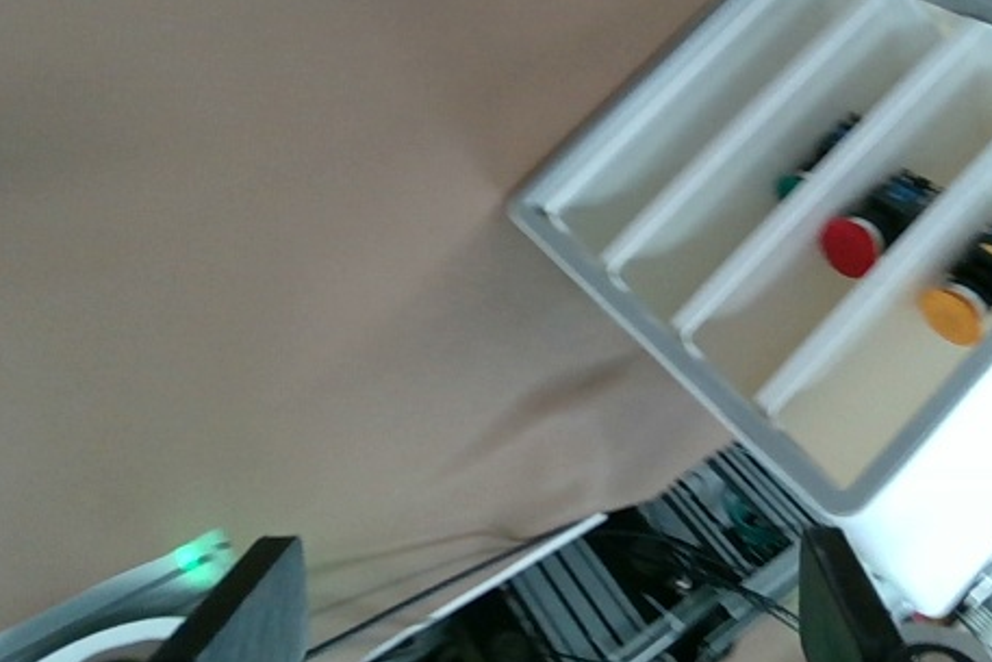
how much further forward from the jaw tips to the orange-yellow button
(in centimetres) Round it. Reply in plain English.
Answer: 29 cm along the approach axis.
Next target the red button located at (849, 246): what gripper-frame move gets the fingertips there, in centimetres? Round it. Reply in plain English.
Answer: Shift 15 cm to the right, 3 cm up and 32 cm forward.
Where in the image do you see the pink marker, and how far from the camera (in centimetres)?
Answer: I'd need a view that shows the pink marker, and this one doesn't.
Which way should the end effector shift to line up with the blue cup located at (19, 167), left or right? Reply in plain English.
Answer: This photo doesn't show any blue cup.
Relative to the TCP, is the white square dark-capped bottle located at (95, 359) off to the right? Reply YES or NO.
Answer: I'd need a view that shows the white square dark-capped bottle, and this one doesn't.
